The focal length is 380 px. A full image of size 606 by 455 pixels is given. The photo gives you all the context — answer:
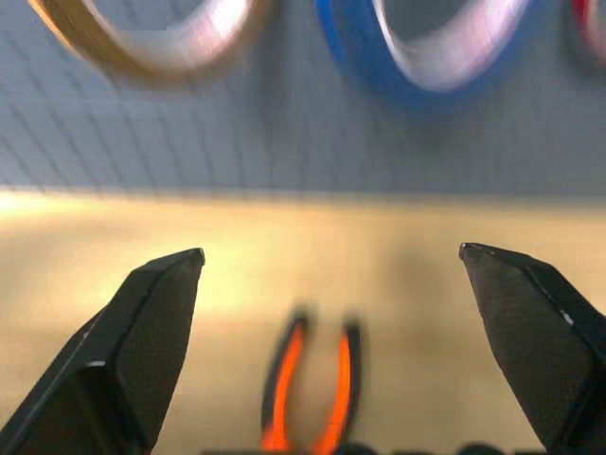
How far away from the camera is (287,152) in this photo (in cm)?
27.6

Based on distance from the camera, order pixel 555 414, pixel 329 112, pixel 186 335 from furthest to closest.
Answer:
pixel 329 112, pixel 186 335, pixel 555 414

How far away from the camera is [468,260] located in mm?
103

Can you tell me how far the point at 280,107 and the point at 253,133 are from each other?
3.0cm

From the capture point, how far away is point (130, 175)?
0.936 feet

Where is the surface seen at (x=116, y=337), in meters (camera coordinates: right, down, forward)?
(-0.031, 0.019, 0.062)

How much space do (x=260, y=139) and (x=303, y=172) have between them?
4.3 centimetres

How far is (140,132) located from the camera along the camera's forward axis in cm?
25.7

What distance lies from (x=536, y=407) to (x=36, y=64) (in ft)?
0.90

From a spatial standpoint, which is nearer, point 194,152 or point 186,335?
point 186,335

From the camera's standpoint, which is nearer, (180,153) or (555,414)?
(555,414)

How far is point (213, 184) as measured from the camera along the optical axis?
0.30 meters

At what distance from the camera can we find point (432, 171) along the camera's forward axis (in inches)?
11.14

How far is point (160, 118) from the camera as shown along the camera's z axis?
0.814 feet

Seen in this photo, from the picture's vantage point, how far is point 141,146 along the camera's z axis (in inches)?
10.48

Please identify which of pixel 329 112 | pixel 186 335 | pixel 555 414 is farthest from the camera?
pixel 329 112

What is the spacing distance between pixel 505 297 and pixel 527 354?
0.01m

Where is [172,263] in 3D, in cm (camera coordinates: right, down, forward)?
(-2.9, 0.8, 8.6)

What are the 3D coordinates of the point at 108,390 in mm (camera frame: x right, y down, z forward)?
(-31, 27, 60)

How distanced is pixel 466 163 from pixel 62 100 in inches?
10.99

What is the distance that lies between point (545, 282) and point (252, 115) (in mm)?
210

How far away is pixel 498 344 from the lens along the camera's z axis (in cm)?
8.6
